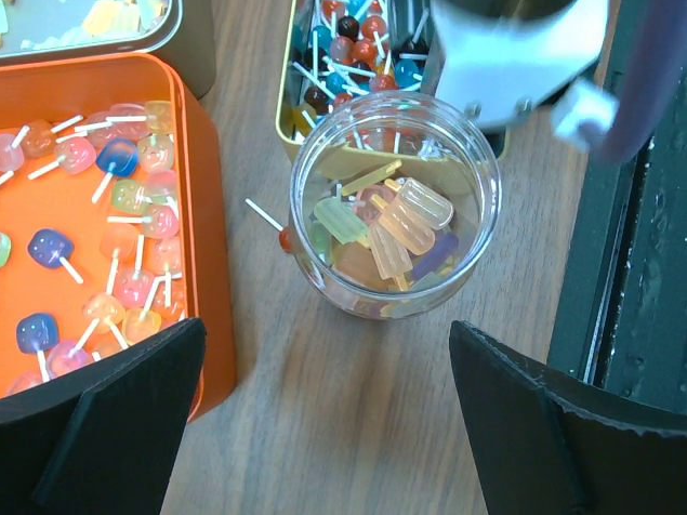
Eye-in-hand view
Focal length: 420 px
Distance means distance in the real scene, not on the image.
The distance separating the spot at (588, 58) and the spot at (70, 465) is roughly eighteen centimetres.
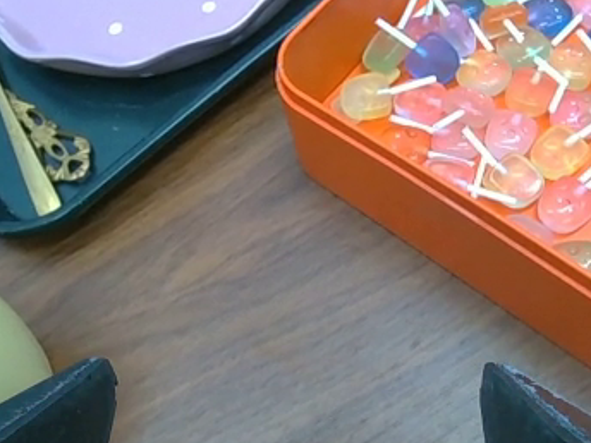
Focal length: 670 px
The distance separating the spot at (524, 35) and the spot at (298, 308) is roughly sixteen centimetres.
